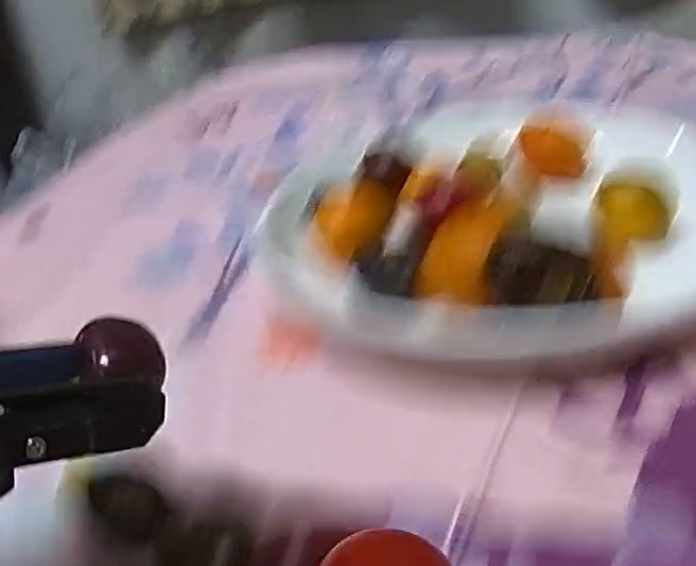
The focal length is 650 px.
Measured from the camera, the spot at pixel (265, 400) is 25.9 cm away.
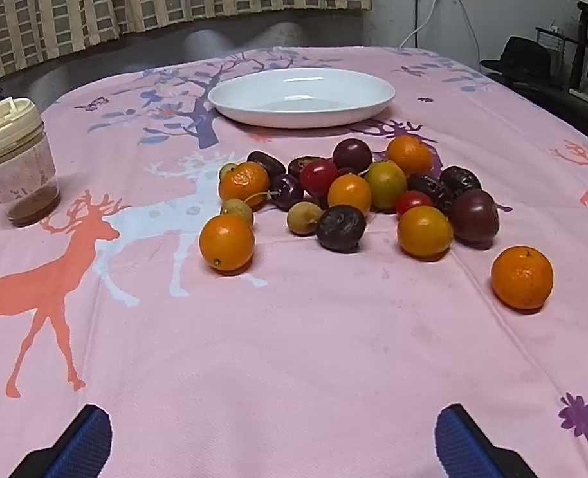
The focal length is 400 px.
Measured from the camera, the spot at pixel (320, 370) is 19.8 cm away.
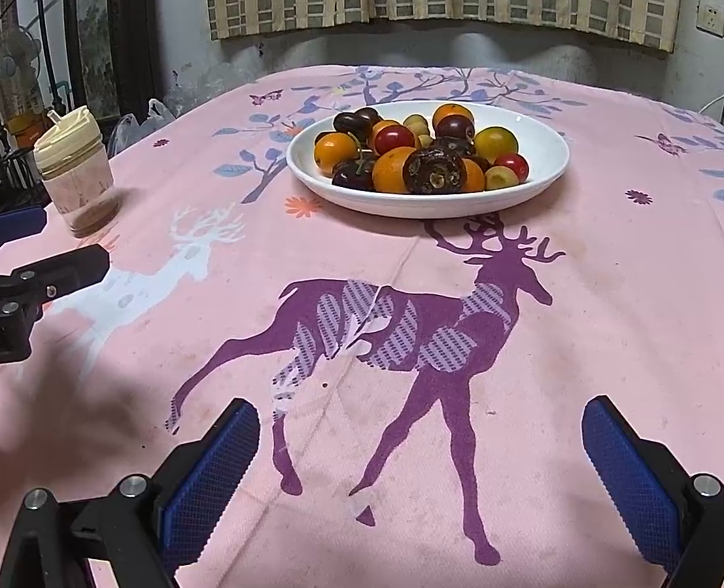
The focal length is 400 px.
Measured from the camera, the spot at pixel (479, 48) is 92.9 cm away.
